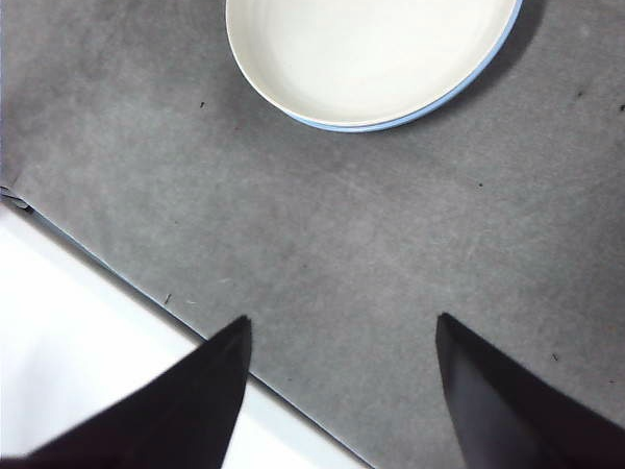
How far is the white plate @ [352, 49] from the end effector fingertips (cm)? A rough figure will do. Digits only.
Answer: 26
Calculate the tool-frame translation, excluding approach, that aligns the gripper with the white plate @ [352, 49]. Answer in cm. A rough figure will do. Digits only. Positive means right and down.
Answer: [1, -6]
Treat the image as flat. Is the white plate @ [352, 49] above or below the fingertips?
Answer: above
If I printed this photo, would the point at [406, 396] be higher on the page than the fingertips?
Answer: no
